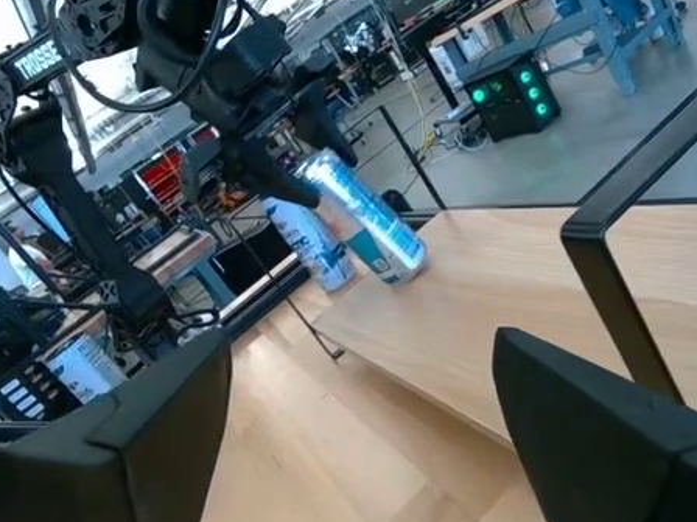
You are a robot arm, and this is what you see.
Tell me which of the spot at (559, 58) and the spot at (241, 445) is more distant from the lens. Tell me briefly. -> The spot at (559, 58), by depth.
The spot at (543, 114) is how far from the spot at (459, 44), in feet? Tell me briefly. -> About 2.9 ft.
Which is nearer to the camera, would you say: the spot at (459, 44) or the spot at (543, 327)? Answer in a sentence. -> The spot at (543, 327) is closest.
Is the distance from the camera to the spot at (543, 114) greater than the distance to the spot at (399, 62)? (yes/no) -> No.
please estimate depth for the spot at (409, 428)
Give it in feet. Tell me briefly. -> Maybe 1.2 ft.
